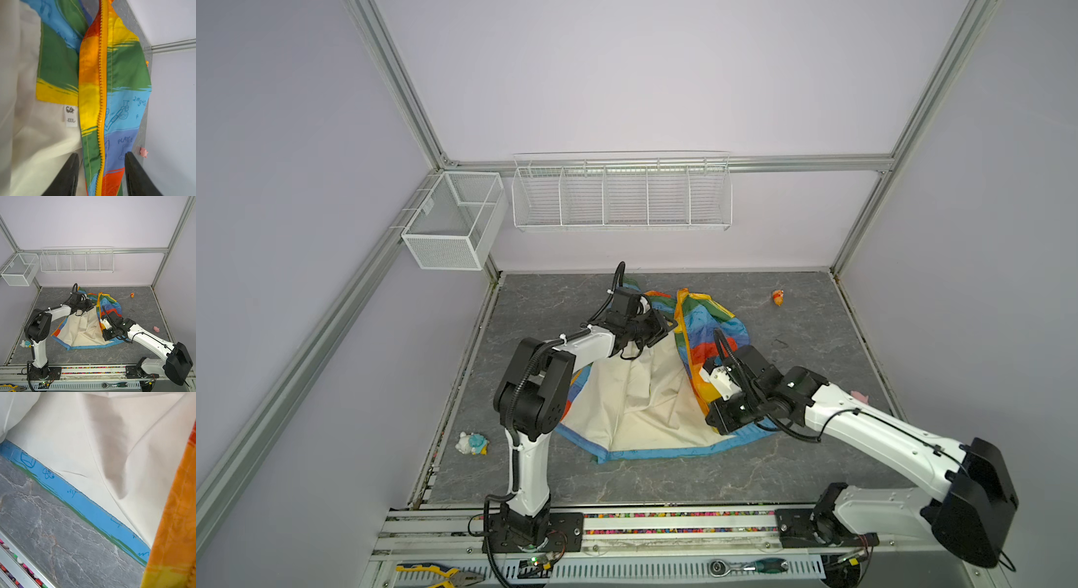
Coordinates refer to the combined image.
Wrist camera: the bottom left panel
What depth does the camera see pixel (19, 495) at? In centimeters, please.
Around 29.9 cm.
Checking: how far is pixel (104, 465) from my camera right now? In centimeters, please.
Depth: 20.1 cm.
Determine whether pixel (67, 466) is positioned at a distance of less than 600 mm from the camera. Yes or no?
yes
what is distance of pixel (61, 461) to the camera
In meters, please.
0.254 m.
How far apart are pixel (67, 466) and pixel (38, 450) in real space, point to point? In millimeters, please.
I'd say 46 mm.
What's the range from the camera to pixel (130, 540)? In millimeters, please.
214 mm.
